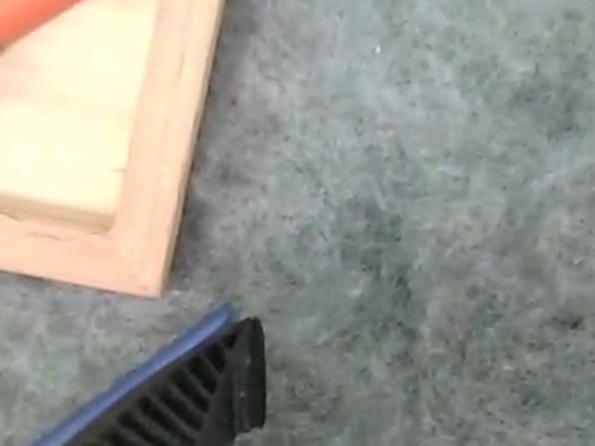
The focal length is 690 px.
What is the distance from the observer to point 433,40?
0.445 feet

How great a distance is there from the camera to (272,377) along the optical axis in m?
0.134

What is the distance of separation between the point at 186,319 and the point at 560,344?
0.243 ft

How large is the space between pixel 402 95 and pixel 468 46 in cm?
1.6

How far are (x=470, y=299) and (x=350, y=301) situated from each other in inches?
0.93

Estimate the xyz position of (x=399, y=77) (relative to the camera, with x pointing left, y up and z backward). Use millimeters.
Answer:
(-20, 28, -135)

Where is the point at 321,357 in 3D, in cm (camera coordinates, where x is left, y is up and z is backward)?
(-0.5, -2.6, -13.5)

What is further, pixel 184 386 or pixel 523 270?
pixel 523 270

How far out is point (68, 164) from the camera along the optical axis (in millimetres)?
126

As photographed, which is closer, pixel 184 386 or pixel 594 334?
pixel 184 386

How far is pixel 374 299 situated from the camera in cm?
13.5

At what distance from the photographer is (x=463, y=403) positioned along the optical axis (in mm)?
138

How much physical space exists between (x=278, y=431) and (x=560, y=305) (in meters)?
0.061

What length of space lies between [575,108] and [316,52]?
52 mm

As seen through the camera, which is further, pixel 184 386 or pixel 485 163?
pixel 485 163

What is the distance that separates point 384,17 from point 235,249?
0.174 feet

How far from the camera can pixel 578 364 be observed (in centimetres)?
14.0

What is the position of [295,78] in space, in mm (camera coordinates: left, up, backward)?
(0, 28, -133)

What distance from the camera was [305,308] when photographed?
13.4 centimetres

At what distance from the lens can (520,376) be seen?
13.9 cm

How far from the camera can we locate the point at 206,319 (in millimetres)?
131
